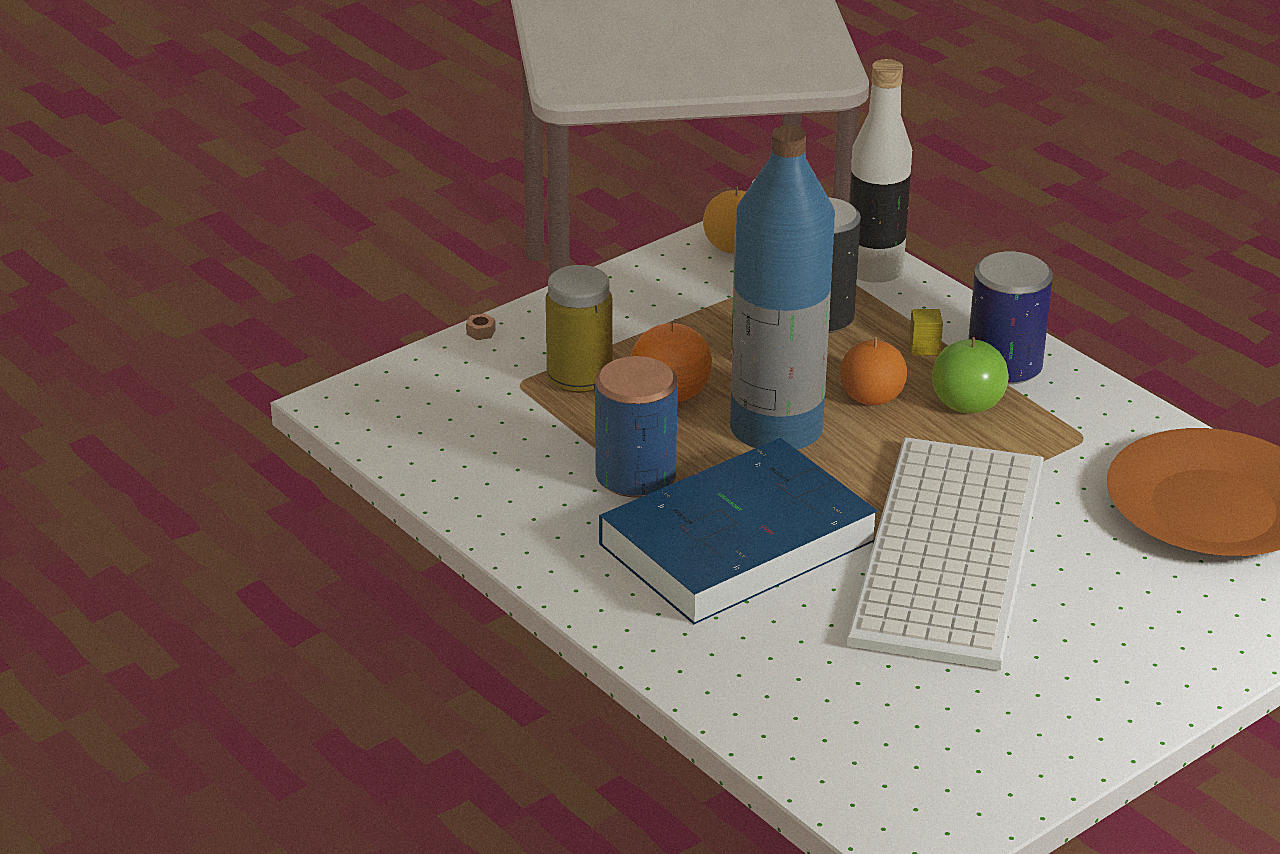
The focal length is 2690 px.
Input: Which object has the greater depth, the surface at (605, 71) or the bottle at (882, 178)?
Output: surface at (605, 71)
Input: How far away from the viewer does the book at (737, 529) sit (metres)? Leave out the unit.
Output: 2.35
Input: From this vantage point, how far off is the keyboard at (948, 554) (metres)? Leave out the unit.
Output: 2.35
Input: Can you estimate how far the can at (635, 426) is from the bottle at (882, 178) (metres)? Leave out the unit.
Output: 0.45
